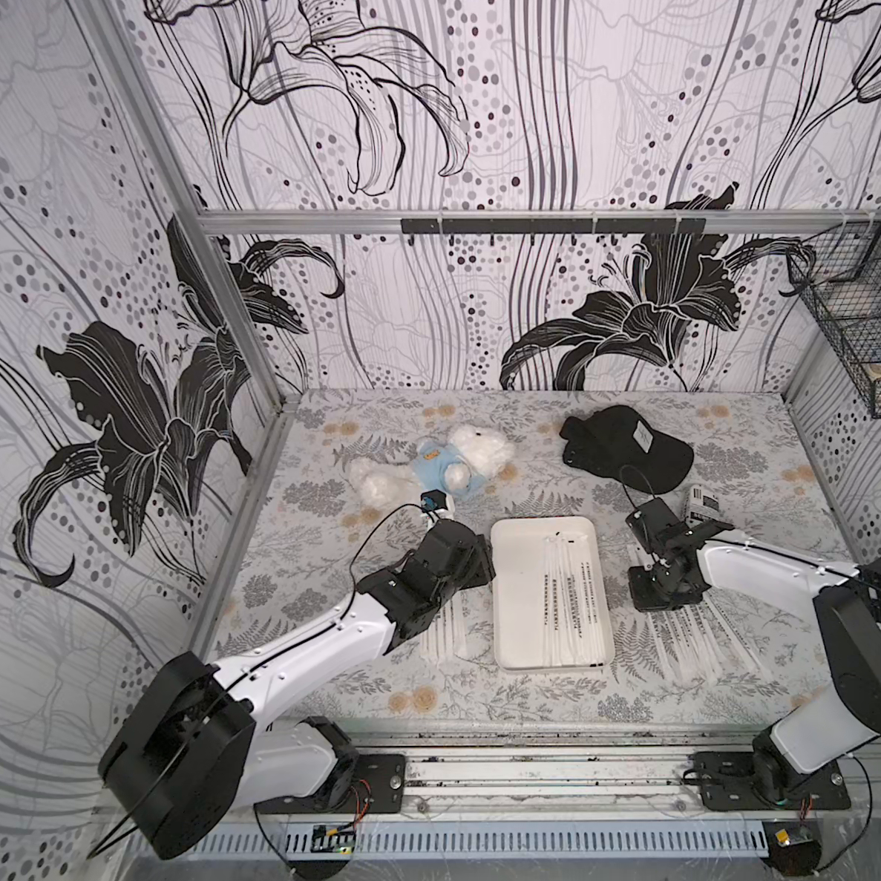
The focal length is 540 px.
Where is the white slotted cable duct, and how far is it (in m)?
(672, 842), 0.712 m
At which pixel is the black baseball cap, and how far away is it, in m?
(617, 443), 1.074 m
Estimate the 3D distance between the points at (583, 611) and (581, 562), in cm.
9.1
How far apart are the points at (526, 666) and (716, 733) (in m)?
0.301
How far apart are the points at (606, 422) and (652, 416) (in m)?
0.162
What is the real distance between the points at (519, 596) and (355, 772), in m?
0.362
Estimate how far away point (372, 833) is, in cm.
72.2
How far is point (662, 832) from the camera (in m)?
0.719
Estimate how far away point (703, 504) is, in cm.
101.6
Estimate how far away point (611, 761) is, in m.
0.786
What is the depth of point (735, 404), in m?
1.231
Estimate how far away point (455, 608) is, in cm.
91.9
